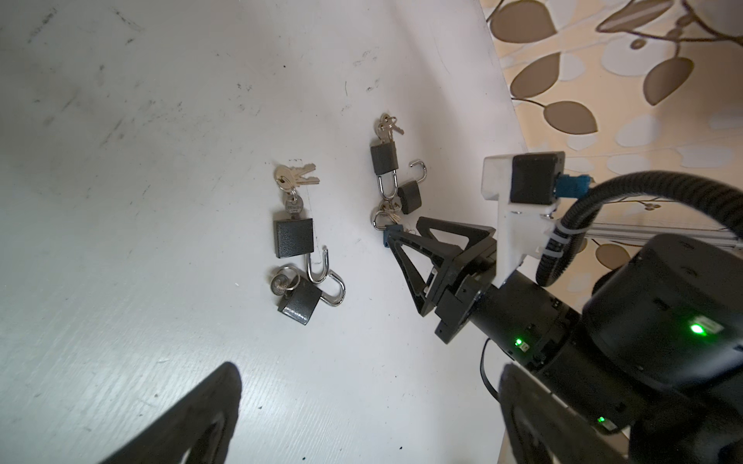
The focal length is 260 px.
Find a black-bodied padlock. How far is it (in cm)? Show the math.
Location: (292, 231)
Endpoints: (290, 193), (295, 255)
Size in pixels = √((295 - 290)² + (255 - 193)²) = 62 px
Real size ≈ 4.9 cm
Depth = focal length × real size / size in pixels = 260 × 4.9 / 62 = 20.5 cm
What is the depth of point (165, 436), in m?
0.06
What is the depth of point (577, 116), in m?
0.54
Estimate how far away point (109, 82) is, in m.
0.14
